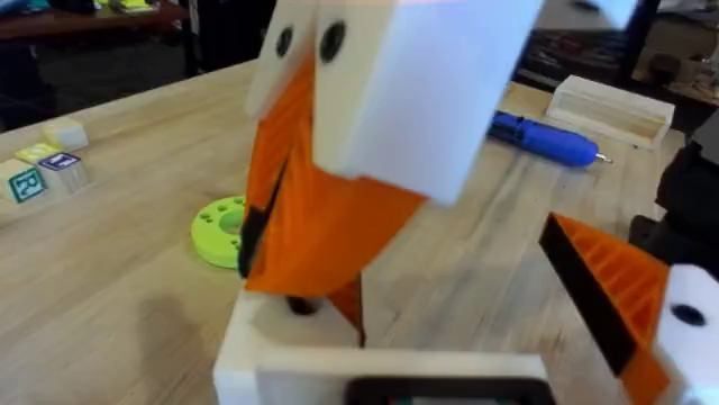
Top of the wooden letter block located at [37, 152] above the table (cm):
3
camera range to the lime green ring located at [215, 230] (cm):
38
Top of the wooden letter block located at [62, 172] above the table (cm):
3
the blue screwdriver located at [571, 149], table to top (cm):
4
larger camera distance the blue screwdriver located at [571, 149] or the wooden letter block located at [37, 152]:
blue screwdriver
